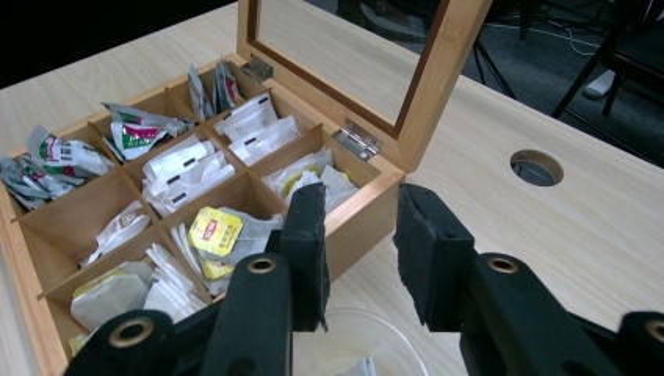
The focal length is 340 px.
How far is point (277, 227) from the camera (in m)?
0.23
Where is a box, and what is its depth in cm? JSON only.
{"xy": [376, 140], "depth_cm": 25.4}
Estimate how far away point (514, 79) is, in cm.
149.0
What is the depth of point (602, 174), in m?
0.33
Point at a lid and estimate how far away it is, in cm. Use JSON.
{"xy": [379, 83], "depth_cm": 24.6}
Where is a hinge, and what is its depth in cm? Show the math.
Pixel: (353, 137)
Edge pixels: (351, 151), (365, 131)
Apparent size = sqrt((365 - 351)^2 + (151 - 131)^2) = 24 px
Actual size ≈ 1.9 cm
Depth = focal length * actual size / apparent size = 340 * 1.9 / 24 = 26.9 cm
